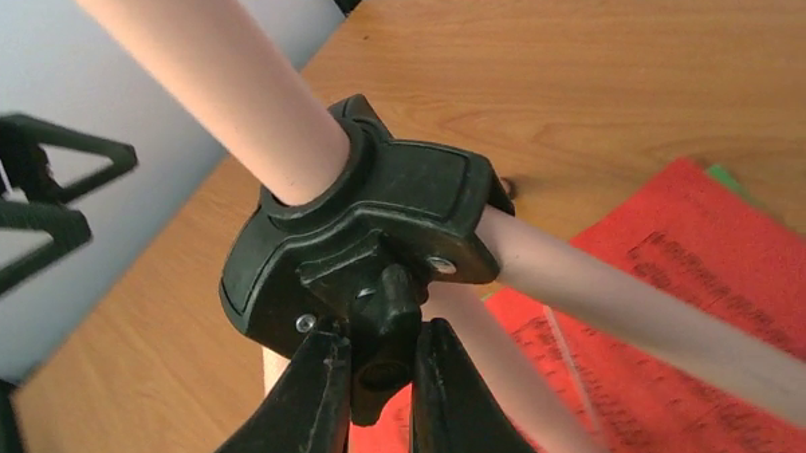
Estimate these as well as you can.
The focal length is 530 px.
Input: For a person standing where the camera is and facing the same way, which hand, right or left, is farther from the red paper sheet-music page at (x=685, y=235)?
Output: Left.
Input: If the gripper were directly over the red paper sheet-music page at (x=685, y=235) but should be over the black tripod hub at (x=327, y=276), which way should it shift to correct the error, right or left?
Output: Left.
